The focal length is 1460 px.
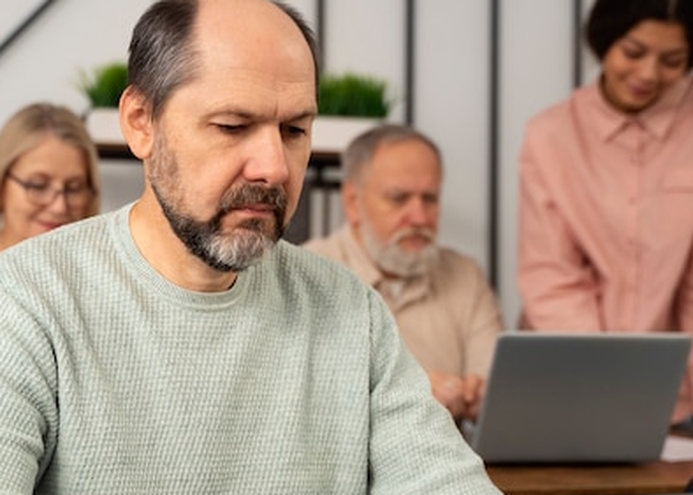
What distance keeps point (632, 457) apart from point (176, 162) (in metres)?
1.28

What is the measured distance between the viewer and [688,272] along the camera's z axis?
11.5ft

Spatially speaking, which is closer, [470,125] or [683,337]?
[683,337]

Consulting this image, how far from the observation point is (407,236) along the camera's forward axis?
3418 mm

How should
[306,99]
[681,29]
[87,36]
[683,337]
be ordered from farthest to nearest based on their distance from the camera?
[87,36], [681,29], [683,337], [306,99]

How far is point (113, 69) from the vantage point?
380 cm

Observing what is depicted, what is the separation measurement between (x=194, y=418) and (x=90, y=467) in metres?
0.12

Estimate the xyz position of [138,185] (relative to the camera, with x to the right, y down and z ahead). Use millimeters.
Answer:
(-599, -177, 4192)

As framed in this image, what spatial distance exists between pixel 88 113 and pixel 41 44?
11.9 inches

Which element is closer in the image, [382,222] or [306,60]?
[306,60]

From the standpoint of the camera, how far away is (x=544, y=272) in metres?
3.42

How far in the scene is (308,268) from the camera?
1.70 m

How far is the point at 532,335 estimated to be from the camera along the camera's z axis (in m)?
2.30

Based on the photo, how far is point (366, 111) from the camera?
4.03 metres

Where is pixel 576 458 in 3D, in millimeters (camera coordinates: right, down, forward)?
(391, 359, 2494)

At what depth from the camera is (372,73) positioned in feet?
14.3

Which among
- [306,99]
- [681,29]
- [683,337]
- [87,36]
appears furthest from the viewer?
[87,36]

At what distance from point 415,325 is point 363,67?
1134 mm

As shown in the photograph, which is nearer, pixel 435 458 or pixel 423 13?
pixel 435 458

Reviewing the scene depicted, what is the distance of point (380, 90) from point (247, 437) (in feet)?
8.56

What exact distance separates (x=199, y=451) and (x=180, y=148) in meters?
0.31

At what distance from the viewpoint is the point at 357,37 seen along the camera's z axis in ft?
14.2

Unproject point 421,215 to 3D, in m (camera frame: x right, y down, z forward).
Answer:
(0.17, -0.07, 3.44)
